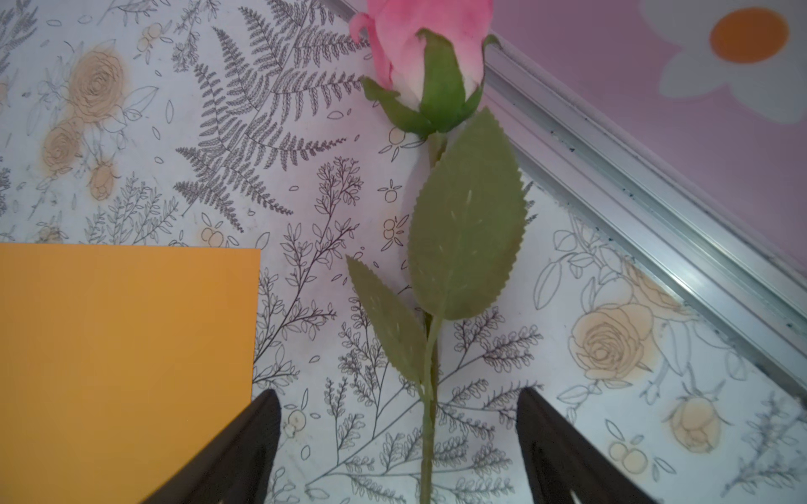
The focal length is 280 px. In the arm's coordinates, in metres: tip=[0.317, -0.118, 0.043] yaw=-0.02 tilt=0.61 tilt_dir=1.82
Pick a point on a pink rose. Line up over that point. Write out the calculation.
Pink rose: pixel (430, 37)
Where the gripper would land: (406, 382)
Gap right in the picture ≈ 0.014 m
Gap up in the picture ≈ 0.110 m
Picture right, in the arm's axes = (cos(yaw), sin(yaw)) = (cos(-0.02), sin(-0.02)) = (1.000, -0.020)
Picture up, in the arm's axes = (-sin(yaw), cos(yaw)) = (0.020, 1.000)
Move = gap right · picture right + gap up · picture up = 0.014 · (1.000, -0.020) + 0.110 · (0.020, 1.000) = (0.016, 0.110) m
Target = tip + move = (0.317, -0.118) + (0.016, 0.110) = (0.333, -0.008) m
Distance to move = √(0.016² + 0.110²) = 0.111 m
Already lined up (within 0.02 m)? 0.111 ≥ 0.02, so no
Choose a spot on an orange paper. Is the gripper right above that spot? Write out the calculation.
Orange paper: pixel (127, 326)
Where the gripper would land: (406, 382)
Gap right in the picture ≈ -0.153 m
Gap up in the picture ≈ 0.016 m
Picture right, in the arm's axes = (cos(yaw), sin(yaw)) = (cos(-0.02), sin(-0.02)) = (1.000, -0.020)
Picture up, in the arm's axes = (-sin(yaw), cos(yaw)) = (0.020, 1.000)
Move = gap right · picture right + gap up · picture up = -0.153 · (1.000, -0.020) + 0.016 · (0.020, 1.000) = (-0.153, 0.019) m
Target = tip + move = (0.317, -0.118) + (-0.153, 0.019) = (0.164, -0.099) m
Distance to move = √((-0.153)² + 0.019²) = 0.154 m
Lined up (within 0.02 m)? 0.154 ≥ 0.02, so no
